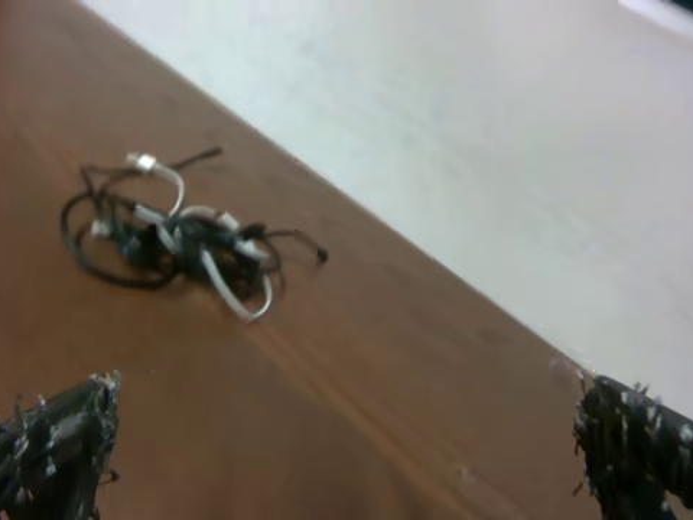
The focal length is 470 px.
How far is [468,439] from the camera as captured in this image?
38.5 centimetres

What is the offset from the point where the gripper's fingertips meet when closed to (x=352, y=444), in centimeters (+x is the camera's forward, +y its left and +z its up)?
(23.0, -0.7, -9.3)

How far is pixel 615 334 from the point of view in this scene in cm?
57.5

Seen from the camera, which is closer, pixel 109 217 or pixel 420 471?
pixel 420 471

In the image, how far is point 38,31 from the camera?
2.029 ft

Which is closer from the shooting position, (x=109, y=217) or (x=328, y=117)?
(x=109, y=217)

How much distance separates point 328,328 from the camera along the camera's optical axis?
41.2cm

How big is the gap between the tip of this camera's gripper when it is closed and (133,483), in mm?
198

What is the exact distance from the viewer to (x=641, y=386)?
57.9cm

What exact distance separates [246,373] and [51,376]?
0.394ft

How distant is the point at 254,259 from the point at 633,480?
33.8cm

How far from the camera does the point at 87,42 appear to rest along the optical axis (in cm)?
66.7

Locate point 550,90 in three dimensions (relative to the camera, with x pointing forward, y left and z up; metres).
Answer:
(0.530, -0.231, 0.192)

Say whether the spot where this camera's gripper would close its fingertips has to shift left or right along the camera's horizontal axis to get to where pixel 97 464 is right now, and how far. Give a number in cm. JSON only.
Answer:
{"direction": "left", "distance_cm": 4.5}

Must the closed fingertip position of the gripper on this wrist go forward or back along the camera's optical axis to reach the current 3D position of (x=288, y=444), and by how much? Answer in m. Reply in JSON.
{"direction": "forward", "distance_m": 0.206}

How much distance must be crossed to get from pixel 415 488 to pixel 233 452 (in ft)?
0.42

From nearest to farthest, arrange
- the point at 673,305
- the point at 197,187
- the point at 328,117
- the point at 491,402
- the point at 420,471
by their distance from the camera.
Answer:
the point at 420,471, the point at 491,402, the point at 197,187, the point at 673,305, the point at 328,117

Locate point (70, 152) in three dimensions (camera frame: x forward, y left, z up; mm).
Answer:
(438, 264, 103)

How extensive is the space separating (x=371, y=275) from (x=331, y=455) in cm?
24.2

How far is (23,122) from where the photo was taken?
440 mm

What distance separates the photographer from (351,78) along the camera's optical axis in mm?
628

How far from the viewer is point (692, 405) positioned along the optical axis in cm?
56.0

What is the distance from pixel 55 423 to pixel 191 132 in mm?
572

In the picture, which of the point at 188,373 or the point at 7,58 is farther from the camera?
the point at 7,58

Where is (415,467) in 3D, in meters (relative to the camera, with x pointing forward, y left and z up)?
(0.335, -0.049, -0.148)

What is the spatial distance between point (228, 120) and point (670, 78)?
54.0 centimetres

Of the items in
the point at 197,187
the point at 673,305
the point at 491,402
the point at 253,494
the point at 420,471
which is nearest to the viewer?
the point at 253,494
